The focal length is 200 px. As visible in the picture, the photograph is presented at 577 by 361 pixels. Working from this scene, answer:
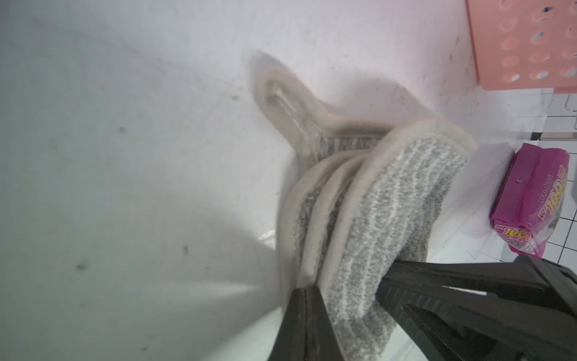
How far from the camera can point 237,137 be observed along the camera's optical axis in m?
0.067

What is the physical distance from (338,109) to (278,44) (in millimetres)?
35

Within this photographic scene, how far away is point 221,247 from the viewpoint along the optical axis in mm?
75

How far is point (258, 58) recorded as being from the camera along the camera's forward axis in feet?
0.211

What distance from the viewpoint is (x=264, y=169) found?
0.249ft

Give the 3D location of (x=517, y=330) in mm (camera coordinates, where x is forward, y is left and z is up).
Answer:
(79, -89, -56)

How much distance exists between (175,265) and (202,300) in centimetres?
1.9

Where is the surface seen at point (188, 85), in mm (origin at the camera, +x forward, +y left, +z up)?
(56, 29, 25)

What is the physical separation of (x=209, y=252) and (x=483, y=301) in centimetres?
12.2

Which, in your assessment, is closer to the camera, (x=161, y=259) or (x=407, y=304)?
(x=161, y=259)

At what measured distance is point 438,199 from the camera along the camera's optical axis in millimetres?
124

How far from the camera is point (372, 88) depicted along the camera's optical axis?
98mm

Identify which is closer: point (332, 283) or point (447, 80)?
point (332, 283)

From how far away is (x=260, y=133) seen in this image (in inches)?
2.79

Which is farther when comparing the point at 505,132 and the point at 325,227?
the point at 505,132

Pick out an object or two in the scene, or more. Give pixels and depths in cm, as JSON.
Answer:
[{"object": "dishcloth", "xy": [405, 202], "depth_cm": 10.3}]

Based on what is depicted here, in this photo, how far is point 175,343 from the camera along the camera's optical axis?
0.073 m

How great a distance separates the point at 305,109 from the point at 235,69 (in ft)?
0.091
